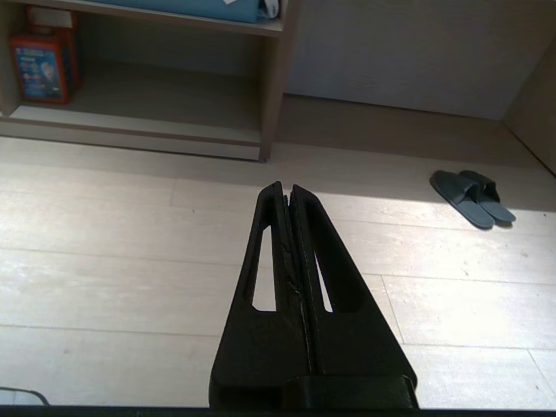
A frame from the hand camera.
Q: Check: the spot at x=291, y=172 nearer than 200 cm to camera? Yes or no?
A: Yes
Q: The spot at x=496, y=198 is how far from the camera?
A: 131.7 cm
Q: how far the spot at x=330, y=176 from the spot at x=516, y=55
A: 105.7 cm
